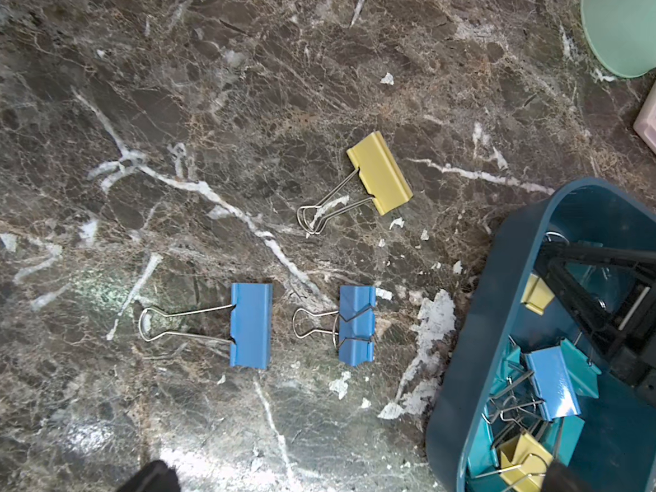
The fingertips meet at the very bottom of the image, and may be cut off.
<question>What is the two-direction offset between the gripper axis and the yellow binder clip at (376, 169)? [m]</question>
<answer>right 0.015 m and up 0.026 m</answer>
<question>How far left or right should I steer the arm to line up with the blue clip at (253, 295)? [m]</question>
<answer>left 0.065 m</answer>
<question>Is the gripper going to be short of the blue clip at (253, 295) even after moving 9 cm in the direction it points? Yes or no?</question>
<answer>yes</answer>
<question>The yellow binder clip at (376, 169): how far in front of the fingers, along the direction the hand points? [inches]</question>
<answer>roughly 8.0 in</answer>
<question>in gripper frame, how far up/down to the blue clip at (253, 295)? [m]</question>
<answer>down 0.035 m</answer>
